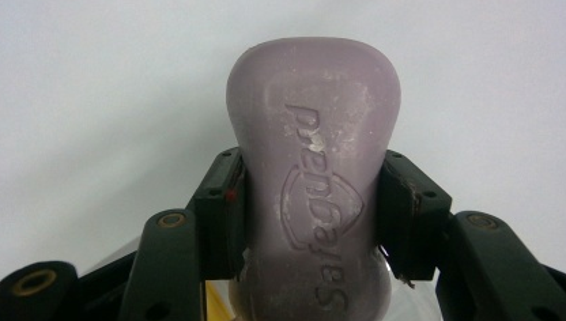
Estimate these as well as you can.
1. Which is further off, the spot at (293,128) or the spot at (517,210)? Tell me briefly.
I think the spot at (517,210).
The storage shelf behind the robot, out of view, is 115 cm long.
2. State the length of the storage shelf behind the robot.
The storage shelf behind the robot is 115 cm long.
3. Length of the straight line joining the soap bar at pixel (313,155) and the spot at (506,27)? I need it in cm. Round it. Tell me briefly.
My estimate is 20 cm.
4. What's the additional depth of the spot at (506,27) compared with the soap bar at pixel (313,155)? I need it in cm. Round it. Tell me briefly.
11 cm behind.
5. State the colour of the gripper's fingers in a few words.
Mostly black
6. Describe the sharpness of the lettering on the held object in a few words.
Fairly clear and readable
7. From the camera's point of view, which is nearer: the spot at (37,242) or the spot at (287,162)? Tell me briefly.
The closer one is the spot at (287,162).
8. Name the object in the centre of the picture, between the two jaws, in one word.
Soap
